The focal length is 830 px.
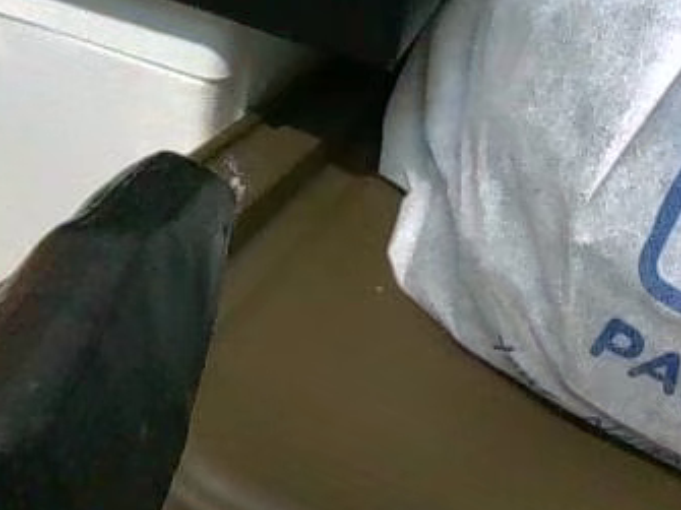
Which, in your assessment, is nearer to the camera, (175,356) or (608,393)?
(175,356)

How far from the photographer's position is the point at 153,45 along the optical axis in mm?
311

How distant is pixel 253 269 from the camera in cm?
28.0

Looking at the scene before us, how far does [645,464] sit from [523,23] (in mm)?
139

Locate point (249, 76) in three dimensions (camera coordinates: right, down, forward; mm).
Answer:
(-35, -70, 324)

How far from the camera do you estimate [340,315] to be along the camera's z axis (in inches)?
10.81

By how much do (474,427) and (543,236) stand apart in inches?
2.42

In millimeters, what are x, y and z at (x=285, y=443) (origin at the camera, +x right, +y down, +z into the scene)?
(-13, 48, 225)

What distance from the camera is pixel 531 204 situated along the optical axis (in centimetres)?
23.0

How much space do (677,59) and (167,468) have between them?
17.8 cm

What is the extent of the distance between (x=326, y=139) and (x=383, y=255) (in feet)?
0.214

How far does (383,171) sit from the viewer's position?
0.340 m

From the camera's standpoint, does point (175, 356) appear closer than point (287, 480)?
Yes

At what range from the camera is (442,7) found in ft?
1.056

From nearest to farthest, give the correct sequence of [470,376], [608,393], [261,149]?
1. [608,393]
2. [470,376]
3. [261,149]

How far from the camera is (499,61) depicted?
251mm

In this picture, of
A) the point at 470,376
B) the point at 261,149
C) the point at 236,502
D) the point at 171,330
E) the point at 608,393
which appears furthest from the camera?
the point at 261,149

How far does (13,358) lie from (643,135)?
18.4 centimetres

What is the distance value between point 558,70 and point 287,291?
112 mm

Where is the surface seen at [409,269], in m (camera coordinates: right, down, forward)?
(0.024, 0.004, 0.290)

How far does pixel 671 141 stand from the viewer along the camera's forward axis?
20.9 centimetres

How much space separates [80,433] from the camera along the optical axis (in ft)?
0.215

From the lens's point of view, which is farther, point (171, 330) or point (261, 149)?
point (261, 149)
